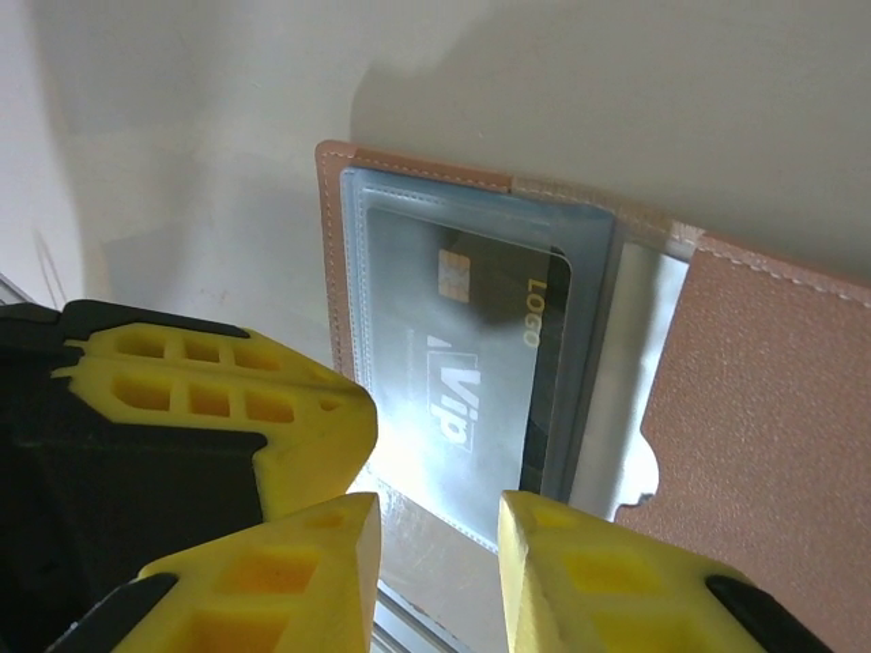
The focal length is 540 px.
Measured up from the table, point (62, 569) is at 9.6 cm.
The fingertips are 5.1 cm off the table.
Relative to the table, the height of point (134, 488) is 8.3 cm.
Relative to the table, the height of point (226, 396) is 5.9 cm.
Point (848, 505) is 0.0 cm above the table.
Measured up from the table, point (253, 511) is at 6.8 cm.
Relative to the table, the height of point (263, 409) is 5.3 cm.
